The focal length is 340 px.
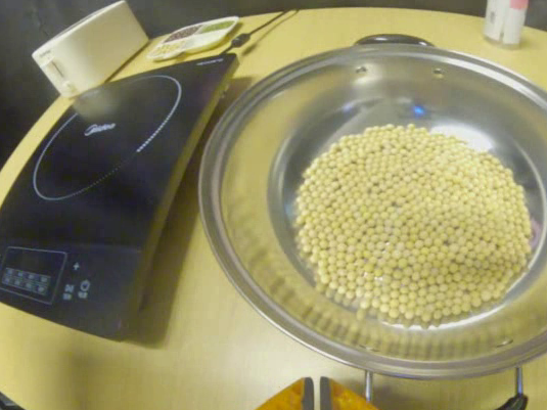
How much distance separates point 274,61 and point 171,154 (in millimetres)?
274

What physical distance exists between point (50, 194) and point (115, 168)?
0.08 m

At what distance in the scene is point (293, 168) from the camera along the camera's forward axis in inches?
10.15

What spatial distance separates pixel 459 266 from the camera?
19.1 cm

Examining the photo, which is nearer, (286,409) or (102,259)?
(286,409)

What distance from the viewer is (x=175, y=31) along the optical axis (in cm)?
58.3

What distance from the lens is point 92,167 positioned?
0.855 feet

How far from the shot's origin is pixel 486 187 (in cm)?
21.8

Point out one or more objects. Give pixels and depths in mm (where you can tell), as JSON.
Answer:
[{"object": "cooktop", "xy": [102, 174], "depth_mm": 250}, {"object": "small bottle", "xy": [507, 4]}, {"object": "pot", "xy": [412, 210], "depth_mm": 225}]

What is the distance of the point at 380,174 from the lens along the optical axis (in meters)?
0.25

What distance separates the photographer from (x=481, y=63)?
0.21 m

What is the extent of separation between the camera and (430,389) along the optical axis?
15.1 cm

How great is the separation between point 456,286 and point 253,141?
181 mm

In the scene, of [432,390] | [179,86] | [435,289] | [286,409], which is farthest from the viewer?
[179,86]

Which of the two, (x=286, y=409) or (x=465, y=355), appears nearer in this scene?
(x=286, y=409)

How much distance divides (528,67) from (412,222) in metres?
0.38

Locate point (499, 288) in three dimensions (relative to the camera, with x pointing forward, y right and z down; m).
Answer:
(0.172, 0.148, 0.058)

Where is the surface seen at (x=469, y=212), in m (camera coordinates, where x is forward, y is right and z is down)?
(0.212, 0.144, 0.002)
